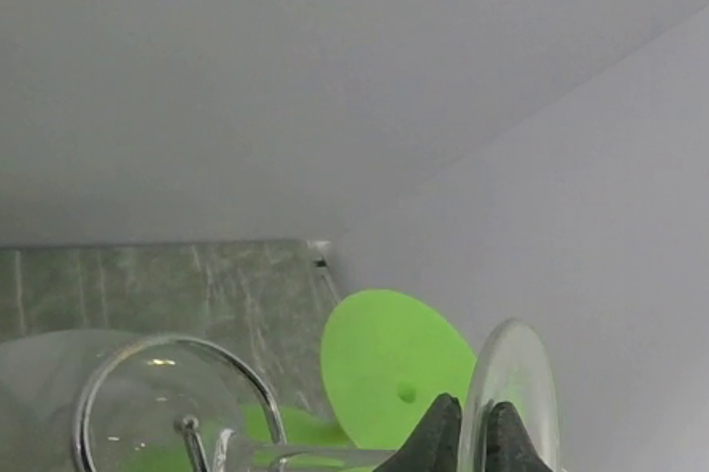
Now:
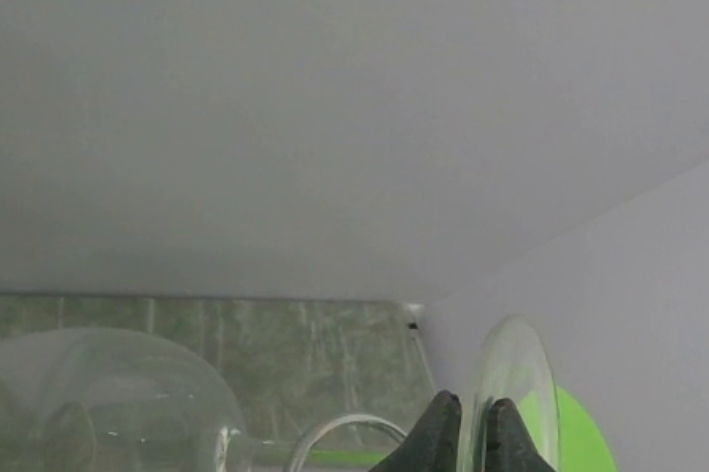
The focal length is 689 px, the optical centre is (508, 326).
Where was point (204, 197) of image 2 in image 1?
[51, 134]
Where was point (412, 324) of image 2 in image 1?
[320, 262]
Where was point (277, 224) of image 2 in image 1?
[145, 161]
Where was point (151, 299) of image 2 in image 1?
[21, 251]
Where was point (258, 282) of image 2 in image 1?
[139, 226]
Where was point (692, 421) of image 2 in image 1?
[605, 337]
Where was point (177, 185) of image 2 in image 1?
[15, 120]
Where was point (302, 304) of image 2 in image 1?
[194, 247]
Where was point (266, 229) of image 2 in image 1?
[134, 167]
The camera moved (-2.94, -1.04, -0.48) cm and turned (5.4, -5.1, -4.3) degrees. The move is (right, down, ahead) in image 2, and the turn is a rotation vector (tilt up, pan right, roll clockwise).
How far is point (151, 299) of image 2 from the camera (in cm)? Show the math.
In image 1: (21, 251)
Lens distortion: too large to triangulate
Depth ≈ 53.2 cm
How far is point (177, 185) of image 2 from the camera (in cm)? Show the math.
In image 1: (15, 120)
Lens distortion: too large to triangulate
Depth ≈ 40.6 cm
